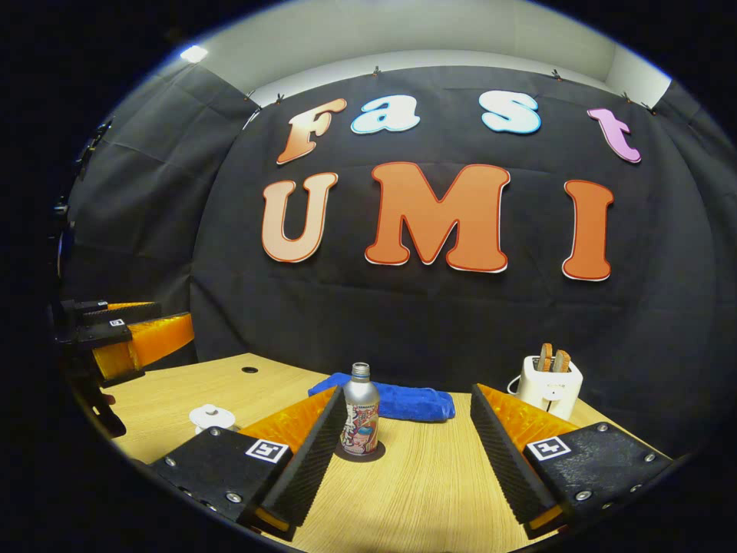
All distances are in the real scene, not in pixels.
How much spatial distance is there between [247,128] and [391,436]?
1344 mm

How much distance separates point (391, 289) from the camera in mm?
546

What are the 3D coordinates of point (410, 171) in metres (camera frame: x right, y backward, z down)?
(0.092, -0.538, -0.287)

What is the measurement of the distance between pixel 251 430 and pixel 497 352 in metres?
0.52

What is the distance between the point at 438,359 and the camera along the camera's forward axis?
1.676ft

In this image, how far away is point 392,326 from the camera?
549mm

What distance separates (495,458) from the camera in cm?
7.0

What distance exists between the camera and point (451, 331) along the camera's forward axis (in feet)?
1.64

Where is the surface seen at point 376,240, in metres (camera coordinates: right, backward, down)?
(0.017, -0.556, -0.094)

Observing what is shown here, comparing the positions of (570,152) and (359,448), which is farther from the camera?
(570,152)

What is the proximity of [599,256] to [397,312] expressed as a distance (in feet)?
1.63

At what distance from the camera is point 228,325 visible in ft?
2.37

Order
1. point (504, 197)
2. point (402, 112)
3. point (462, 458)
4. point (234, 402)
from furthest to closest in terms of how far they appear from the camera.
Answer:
point (402, 112) > point (504, 197) > point (234, 402) > point (462, 458)

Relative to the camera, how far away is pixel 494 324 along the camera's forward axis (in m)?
0.46

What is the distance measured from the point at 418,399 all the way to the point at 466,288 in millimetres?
274

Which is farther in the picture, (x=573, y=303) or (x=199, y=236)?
(x=199, y=236)

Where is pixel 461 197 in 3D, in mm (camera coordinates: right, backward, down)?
(198, -489, -202)

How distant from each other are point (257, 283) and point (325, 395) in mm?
667

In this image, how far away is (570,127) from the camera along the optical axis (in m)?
0.39

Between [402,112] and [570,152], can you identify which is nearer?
[570,152]

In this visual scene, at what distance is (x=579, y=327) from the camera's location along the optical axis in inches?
14.98

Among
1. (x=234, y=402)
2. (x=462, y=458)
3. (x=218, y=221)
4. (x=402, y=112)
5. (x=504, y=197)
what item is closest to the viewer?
(x=462, y=458)

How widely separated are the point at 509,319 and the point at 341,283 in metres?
0.40
